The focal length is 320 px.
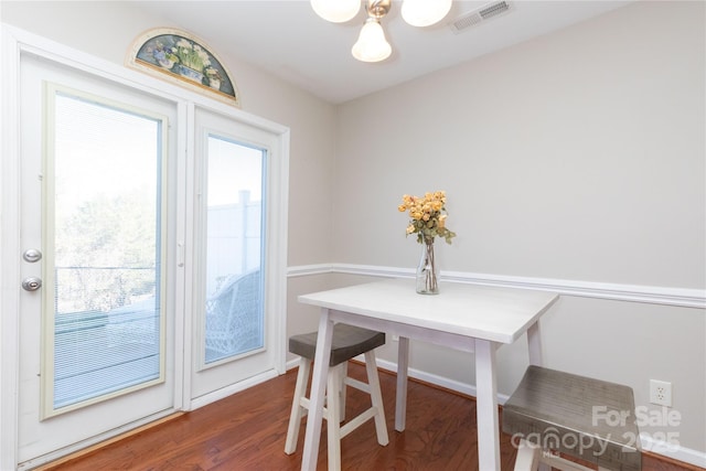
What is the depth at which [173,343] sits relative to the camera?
2033mm

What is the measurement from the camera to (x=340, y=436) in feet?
4.79

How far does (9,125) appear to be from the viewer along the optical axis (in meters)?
1.43

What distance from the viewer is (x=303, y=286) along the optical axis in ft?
9.34

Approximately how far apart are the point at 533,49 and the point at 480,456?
7.51 feet

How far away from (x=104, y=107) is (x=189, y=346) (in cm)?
148

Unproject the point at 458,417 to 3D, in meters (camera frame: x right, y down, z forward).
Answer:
(0.66, 1.14, 2.03)

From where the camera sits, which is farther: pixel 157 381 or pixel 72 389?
pixel 157 381

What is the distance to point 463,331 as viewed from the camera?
1.02 m

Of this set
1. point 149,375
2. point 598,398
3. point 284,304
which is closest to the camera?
point 598,398

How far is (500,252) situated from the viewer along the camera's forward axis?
2191mm

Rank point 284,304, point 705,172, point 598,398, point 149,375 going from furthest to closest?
point 284,304 > point 149,375 > point 705,172 > point 598,398

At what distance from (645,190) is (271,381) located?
2.70 meters

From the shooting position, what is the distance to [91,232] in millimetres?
1716

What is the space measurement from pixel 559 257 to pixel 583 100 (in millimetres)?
930

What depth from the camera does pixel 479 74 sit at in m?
2.29

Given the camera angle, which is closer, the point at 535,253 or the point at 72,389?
the point at 72,389

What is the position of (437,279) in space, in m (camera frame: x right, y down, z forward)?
(0.42, 0.22, 1.62)

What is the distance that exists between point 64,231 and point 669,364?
10.3ft

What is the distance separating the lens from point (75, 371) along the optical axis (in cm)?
167

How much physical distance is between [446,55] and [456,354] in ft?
6.99

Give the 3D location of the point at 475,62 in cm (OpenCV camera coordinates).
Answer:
(87, -123, 230)

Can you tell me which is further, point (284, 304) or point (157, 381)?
point (284, 304)
